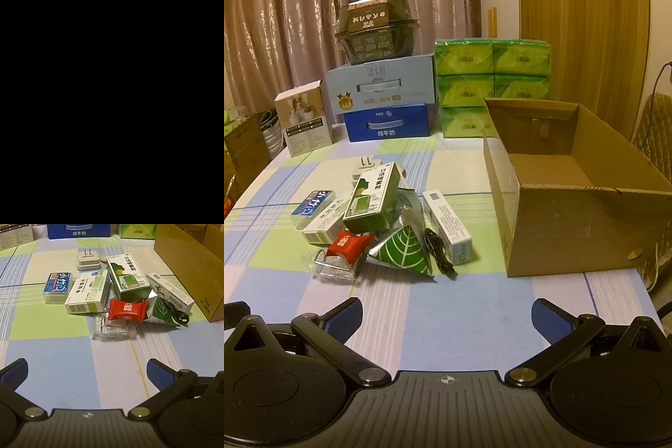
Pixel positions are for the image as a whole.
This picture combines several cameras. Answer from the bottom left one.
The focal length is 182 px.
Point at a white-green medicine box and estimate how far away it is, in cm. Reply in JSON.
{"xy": [88, 294], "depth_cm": 34.6}
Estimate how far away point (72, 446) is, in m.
0.044
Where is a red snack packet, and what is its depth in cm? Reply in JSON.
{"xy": [127, 310], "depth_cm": 28.7}
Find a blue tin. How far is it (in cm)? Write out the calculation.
Position in the image: (57, 286)
Endpoints: (44, 288), (71, 288)
Apparent span = 71 − 44 = 27 px
Real span ≈ 5.6 cm
Distance from the camera = focal length × real span / apparent span = 182 × 5.6 / 27 = 37.7 cm
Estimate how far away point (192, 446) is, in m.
0.038
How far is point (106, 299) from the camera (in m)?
0.386
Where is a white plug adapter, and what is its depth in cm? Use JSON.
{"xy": [88, 260], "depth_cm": 44.6}
